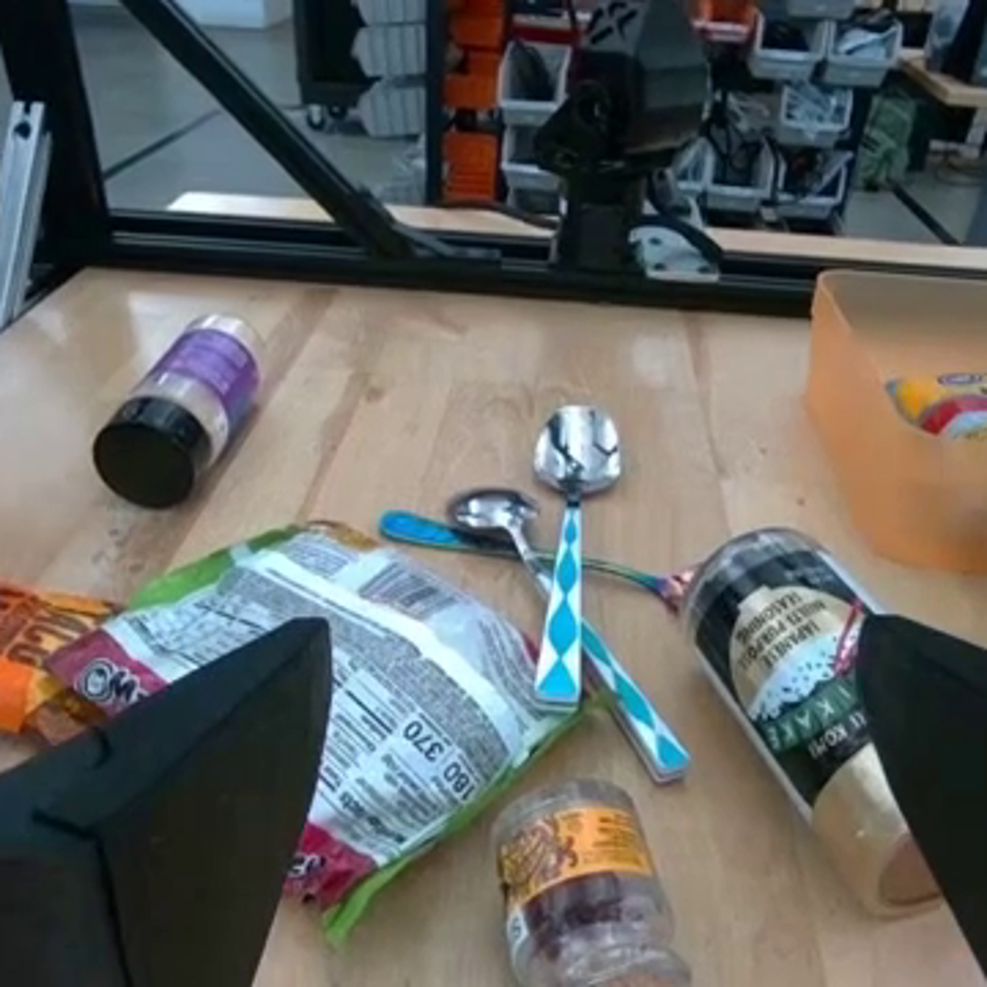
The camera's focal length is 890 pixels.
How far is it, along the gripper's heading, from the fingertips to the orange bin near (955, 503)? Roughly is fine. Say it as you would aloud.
Two hundred thirty-nine millimetres.

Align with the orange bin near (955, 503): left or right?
Right.

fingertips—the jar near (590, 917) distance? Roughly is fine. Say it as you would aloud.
One hundred twenty-five millimetres.

